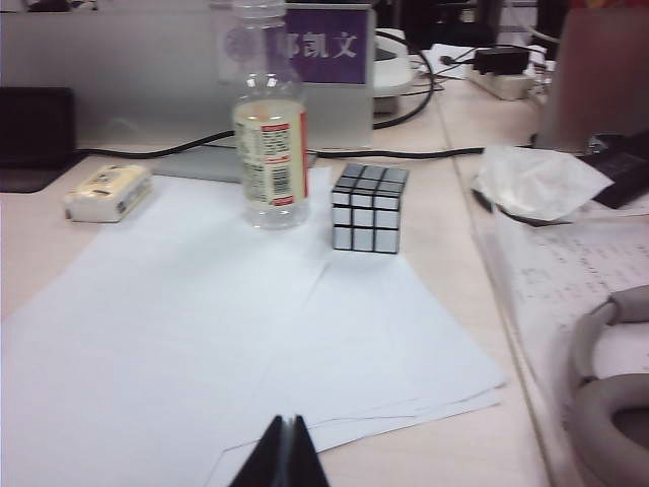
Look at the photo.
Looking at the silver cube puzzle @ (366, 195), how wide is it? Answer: I'd say 5.6 centimeters.
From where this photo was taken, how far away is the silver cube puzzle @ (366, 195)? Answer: Depth: 37.9 centimeters.
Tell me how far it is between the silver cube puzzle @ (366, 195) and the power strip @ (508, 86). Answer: It's about 51.2 centimeters.
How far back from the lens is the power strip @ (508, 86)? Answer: I'd estimate 76.1 centimeters.
